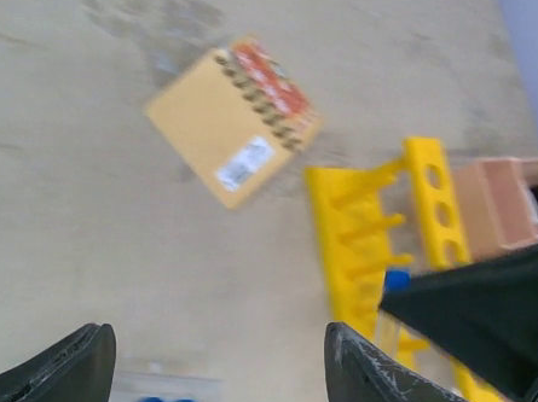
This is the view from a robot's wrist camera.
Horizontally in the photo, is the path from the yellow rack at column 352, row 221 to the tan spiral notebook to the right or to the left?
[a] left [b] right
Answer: [a]
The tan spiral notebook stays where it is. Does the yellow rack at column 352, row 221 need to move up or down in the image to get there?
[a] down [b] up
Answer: [b]
